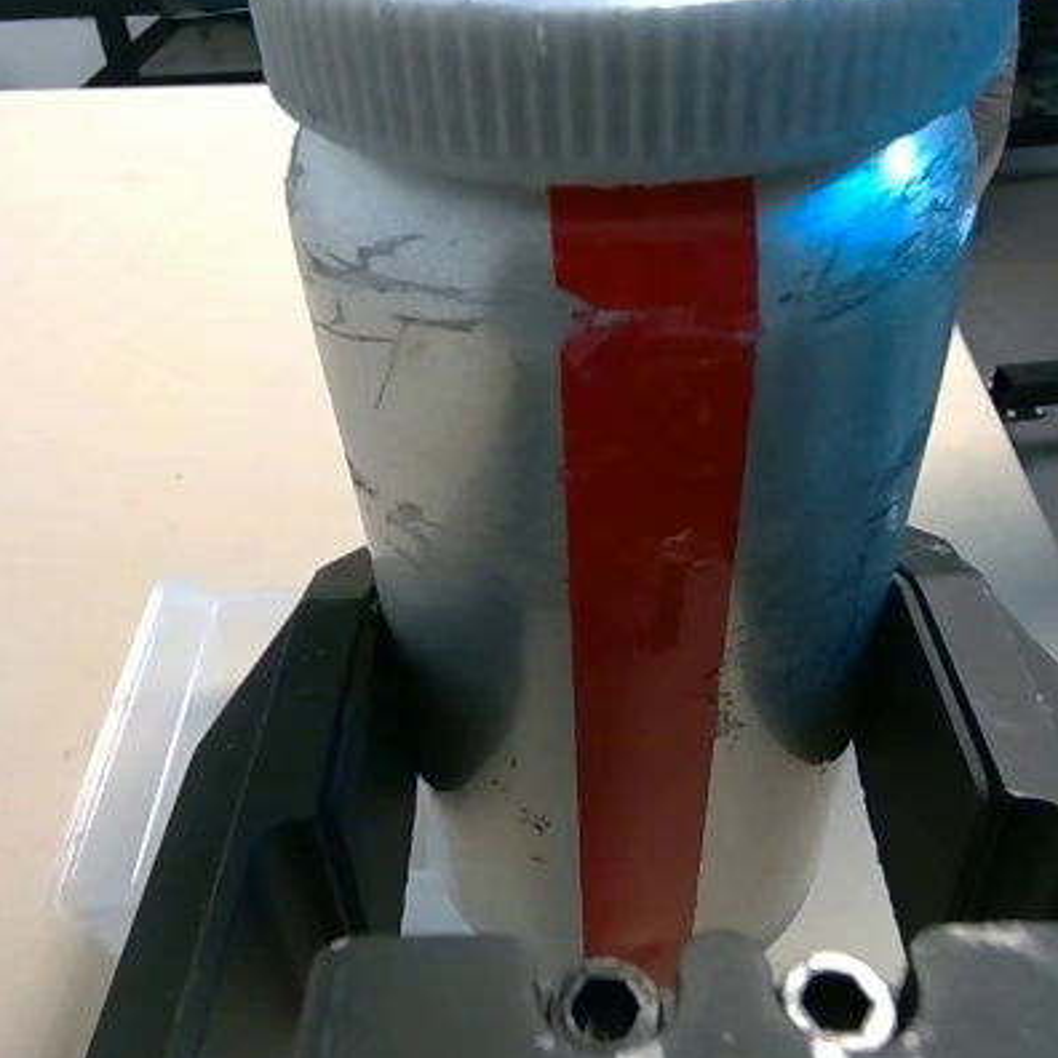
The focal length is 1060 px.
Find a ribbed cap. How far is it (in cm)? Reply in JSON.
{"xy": [503, 28], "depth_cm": 5.7}
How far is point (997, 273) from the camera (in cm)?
178.6
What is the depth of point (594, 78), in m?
0.057
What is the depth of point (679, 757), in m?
0.097
